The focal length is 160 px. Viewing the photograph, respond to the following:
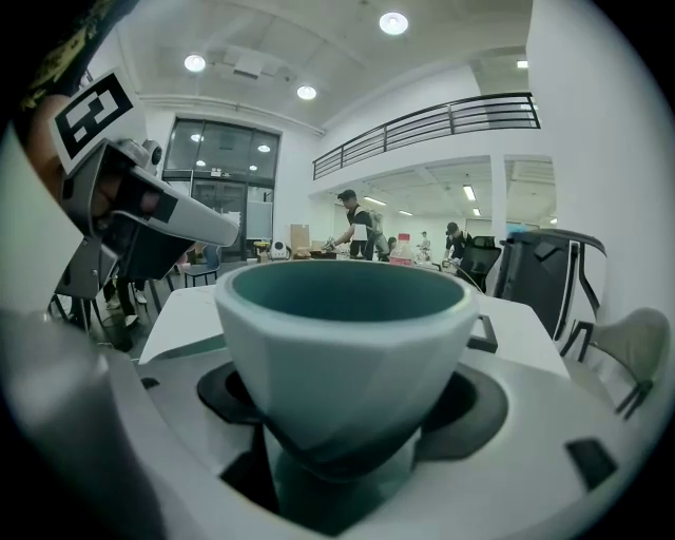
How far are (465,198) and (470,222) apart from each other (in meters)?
1.772

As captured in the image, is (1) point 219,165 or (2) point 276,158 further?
(2) point 276,158

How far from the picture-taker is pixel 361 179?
3752 millimetres

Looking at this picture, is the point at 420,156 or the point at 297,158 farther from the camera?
the point at 297,158

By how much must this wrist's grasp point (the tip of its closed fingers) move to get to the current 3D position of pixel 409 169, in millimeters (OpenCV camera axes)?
(1344, -1969, 2661)

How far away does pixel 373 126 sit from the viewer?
129.65 inches

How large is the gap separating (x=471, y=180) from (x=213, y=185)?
6.893 m

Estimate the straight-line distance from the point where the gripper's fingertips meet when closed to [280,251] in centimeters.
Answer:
336.7

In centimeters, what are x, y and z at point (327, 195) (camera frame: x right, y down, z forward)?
(-58.0, -269.8, 586.8)

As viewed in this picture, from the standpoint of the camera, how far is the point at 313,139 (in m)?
5.134

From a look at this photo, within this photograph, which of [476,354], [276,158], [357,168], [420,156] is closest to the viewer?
[476,354]

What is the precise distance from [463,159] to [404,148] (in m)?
1.200

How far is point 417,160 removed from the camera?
250.7 centimetres

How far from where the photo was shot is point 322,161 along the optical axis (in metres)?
5.063

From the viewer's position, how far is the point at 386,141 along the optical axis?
9.993 feet

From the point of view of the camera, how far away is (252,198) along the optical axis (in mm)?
4657

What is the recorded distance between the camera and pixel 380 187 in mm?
4333

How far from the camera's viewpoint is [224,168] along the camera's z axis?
3.841 meters

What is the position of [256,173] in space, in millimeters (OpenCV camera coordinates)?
(-2850, -3061, 4517)

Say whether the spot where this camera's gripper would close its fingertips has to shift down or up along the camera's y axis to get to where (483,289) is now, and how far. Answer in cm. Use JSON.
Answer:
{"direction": "down", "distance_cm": 21.1}

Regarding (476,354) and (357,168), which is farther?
(357,168)

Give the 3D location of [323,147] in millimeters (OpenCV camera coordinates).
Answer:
(-703, -4320, 5036)

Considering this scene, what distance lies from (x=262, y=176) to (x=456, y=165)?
5.452 m

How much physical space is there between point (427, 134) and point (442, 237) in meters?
3.818

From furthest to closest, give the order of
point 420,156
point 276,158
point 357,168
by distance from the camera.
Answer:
point 276,158 → point 357,168 → point 420,156

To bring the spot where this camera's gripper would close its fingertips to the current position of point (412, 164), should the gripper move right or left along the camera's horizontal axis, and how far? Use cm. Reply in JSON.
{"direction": "right", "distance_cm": 133.4}

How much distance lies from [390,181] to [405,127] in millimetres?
1388
